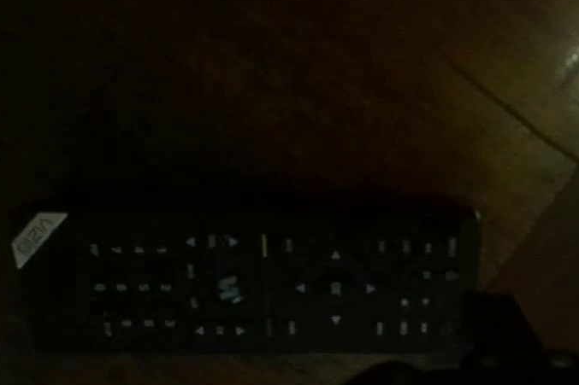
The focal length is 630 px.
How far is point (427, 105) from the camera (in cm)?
22.4
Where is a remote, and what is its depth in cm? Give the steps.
Location: (245, 282)
Opposite edges: (21, 281), (476, 279)
Apparent size = √((476 - 21)² + (281 - 279)²) = 455 px
Actual size ≈ 15.8 cm
Depth = focal length · actual size / apparent size = 630 · 15.8 / 455 = 21.9 cm
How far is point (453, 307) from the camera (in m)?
0.226
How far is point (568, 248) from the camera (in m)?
0.247
